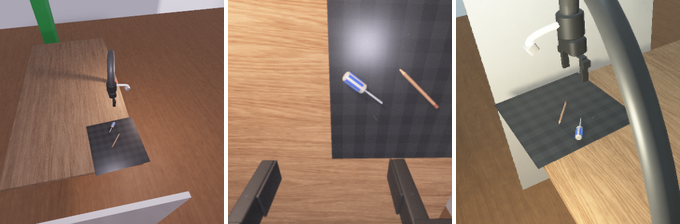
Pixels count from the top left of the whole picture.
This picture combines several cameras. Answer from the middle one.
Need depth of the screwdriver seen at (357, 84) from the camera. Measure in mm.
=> 326 millimetres.
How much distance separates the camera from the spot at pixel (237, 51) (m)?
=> 0.324 metres.
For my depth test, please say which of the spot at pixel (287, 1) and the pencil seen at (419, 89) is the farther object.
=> The pencil seen at (419, 89).
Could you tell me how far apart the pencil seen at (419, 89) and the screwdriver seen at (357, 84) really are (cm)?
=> 13.1 centimetres.
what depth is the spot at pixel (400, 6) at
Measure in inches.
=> 11.2 inches.
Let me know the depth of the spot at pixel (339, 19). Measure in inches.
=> 11.6 inches.
